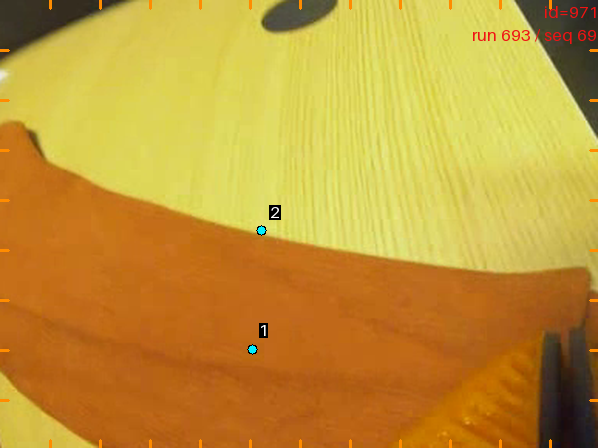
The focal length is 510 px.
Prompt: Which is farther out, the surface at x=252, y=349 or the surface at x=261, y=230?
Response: The surface at x=261, y=230

